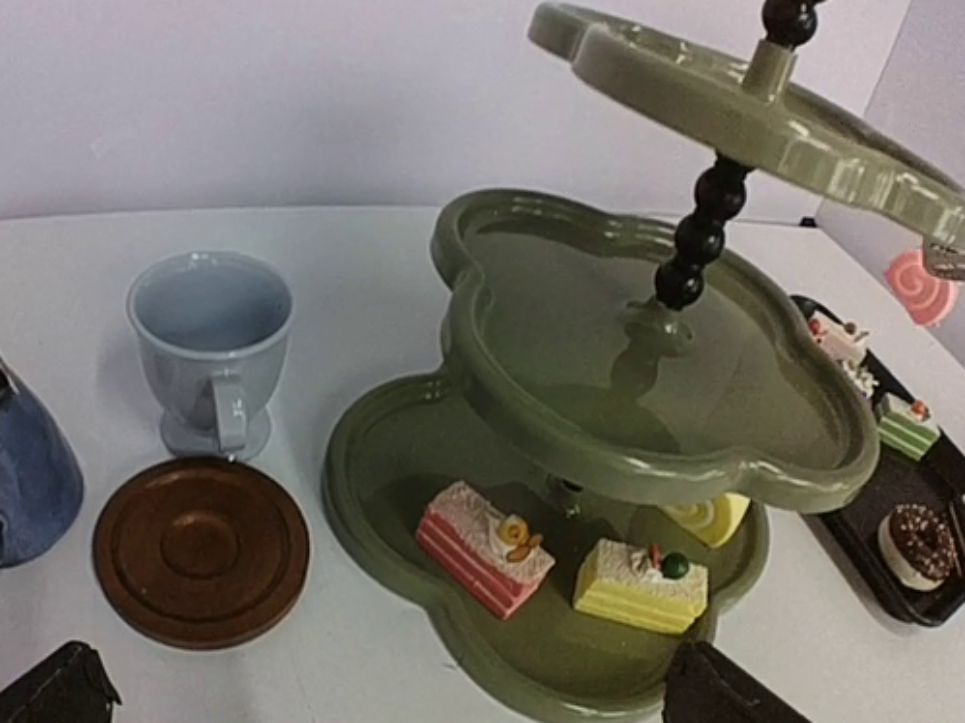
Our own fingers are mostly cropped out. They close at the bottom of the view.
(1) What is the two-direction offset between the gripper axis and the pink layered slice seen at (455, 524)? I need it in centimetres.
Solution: Shift 3 centimetres right and 12 centimetres down.
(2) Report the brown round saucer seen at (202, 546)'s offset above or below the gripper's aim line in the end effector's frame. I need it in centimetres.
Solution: The gripper should go 13 centimetres down.
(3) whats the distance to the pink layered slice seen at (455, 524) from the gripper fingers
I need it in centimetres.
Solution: 22 centimetres from the fingertips.
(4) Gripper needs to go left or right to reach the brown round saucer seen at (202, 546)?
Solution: Left, that's it.
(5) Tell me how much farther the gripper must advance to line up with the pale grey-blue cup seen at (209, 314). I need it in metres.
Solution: Close to 0.27 metres.
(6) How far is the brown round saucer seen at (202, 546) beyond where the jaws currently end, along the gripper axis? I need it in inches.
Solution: It's 7 inches.
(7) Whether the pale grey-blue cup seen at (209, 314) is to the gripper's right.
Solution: No
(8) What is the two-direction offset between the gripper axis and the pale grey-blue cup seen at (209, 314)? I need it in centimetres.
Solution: You'd move 10 centimetres left and 5 centimetres down.
